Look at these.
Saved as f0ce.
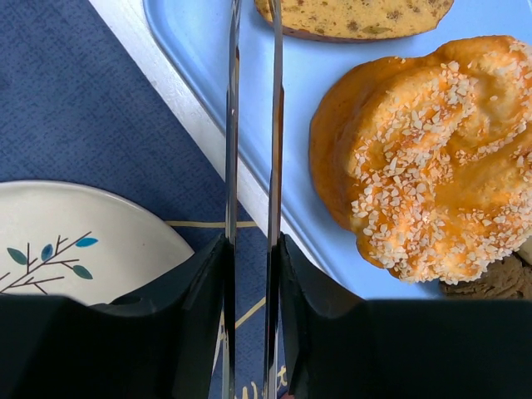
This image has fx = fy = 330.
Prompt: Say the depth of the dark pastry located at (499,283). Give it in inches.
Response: 8

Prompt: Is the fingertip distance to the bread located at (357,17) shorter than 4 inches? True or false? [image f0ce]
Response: false

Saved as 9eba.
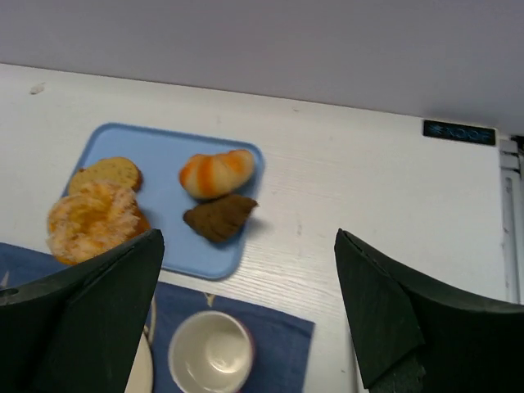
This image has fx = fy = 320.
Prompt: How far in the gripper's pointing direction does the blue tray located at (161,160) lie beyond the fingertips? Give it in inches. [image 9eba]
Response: 12

